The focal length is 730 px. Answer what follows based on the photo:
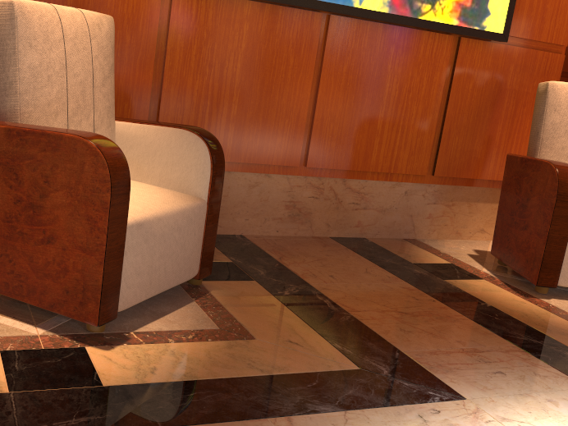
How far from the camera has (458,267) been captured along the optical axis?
144 inches

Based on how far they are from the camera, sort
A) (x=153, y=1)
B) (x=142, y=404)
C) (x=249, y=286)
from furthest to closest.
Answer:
(x=153, y=1)
(x=249, y=286)
(x=142, y=404)

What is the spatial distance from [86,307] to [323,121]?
1836 mm

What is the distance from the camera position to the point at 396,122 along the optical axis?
3.83m

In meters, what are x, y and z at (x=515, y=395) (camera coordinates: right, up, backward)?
(0.70, -0.55, -2.26)

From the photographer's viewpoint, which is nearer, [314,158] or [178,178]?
[178,178]

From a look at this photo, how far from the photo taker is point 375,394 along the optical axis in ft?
6.92

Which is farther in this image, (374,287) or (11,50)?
(374,287)

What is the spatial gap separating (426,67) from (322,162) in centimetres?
75

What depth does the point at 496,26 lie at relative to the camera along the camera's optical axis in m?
3.87

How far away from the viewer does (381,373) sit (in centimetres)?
226

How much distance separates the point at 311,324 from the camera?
2.57 meters

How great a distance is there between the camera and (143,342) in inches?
86.6

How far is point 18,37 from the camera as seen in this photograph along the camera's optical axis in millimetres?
2246

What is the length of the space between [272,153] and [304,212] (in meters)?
0.39

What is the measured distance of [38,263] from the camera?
86.4 inches

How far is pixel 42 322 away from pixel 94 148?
590 millimetres

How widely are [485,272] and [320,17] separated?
148cm

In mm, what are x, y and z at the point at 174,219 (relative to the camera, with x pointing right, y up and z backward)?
(-370, -22, -2441)

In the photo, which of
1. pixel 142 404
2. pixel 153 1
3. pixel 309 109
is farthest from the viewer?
pixel 309 109

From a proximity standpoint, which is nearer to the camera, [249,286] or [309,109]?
[249,286]

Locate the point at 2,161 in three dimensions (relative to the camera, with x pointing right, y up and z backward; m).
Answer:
(-0.86, 0.16, -2.19)

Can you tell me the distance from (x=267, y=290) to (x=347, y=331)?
1.38 feet
